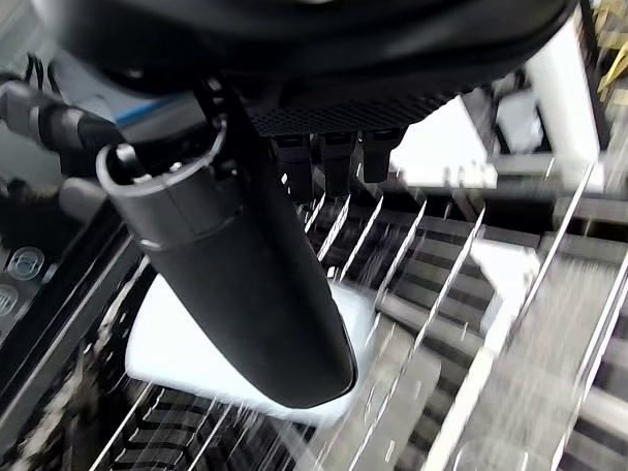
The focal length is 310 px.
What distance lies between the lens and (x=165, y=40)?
0.139ft

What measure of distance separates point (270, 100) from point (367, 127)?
3.4 centimetres

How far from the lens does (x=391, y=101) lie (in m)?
0.067

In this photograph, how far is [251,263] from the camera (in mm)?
59

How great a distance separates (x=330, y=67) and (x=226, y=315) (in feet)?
0.163

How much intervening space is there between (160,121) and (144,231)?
0.018 metres

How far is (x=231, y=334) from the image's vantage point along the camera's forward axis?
0.222 feet

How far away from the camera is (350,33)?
0.044 meters

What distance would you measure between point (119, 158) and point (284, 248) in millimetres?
32

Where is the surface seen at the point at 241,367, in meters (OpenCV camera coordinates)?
(-0.018, 0.033, 0.077)

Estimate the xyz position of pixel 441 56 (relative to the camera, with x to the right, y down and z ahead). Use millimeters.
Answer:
(20, -28, 49)

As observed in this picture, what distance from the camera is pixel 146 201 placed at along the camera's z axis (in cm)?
4.9

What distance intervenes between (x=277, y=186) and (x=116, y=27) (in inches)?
1.30

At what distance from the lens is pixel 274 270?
0.204 feet

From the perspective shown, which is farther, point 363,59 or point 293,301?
point 293,301

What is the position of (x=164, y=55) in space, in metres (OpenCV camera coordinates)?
(-0.021, -0.025, 0.044)

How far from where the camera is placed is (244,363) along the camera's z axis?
0.245 ft

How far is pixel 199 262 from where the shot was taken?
0.184ft

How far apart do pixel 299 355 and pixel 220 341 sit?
0.019 meters

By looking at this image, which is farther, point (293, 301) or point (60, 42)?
point (293, 301)

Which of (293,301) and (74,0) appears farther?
(293,301)
